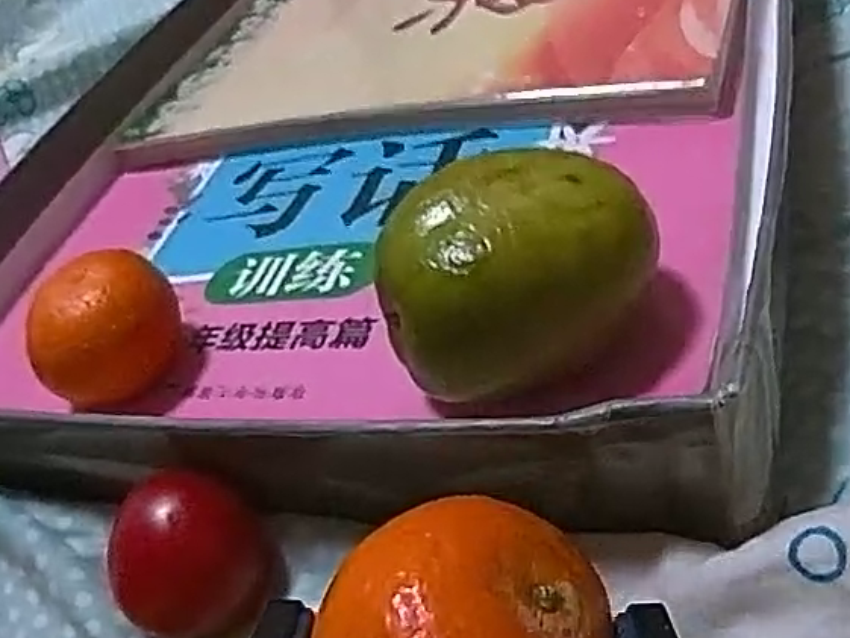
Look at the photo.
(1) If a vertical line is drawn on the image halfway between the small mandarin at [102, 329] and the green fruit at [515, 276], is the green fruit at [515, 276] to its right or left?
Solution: right
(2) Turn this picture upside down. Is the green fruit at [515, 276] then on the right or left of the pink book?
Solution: left
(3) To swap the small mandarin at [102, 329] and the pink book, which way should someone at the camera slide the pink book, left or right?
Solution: left
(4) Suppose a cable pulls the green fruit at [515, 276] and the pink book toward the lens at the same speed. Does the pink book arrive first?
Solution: no
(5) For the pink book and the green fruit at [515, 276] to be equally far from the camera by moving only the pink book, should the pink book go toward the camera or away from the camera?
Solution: toward the camera
